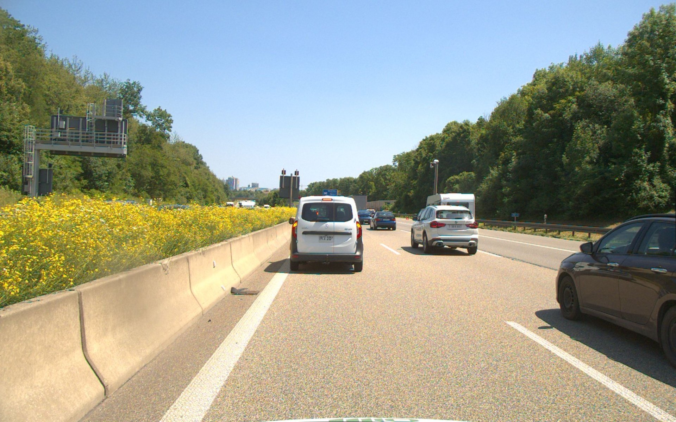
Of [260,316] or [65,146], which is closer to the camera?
[260,316]

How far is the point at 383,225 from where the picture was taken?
1661 inches

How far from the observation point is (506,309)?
28.8 ft

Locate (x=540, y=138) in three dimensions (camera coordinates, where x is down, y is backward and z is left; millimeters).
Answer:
(-6767, -57922, -20071)

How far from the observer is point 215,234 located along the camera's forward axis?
10.2 metres

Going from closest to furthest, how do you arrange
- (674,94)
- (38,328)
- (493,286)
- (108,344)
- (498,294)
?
(38,328)
(108,344)
(498,294)
(493,286)
(674,94)

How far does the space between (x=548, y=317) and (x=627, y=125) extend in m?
41.7

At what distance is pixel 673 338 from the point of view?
5.83m

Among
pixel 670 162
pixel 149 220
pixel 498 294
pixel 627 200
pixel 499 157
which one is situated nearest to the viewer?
pixel 149 220

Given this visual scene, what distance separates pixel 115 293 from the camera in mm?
5104

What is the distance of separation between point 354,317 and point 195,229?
2959 mm

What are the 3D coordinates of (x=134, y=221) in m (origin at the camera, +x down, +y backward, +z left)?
(0.16, -6.87, 2.52)

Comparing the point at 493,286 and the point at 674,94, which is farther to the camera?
the point at 674,94

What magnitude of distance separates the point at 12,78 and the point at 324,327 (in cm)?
7005

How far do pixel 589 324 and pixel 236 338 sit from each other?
4.72 m

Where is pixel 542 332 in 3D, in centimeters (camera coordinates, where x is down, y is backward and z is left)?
(150, -711, -249)

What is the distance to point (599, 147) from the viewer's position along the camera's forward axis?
5106 centimetres

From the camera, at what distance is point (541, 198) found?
5567 cm

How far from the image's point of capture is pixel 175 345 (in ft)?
20.2

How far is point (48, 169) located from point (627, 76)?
5932 cm

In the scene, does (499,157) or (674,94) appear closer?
(674,94)

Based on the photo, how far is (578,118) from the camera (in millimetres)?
54804

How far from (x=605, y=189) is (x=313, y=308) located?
4227 cm
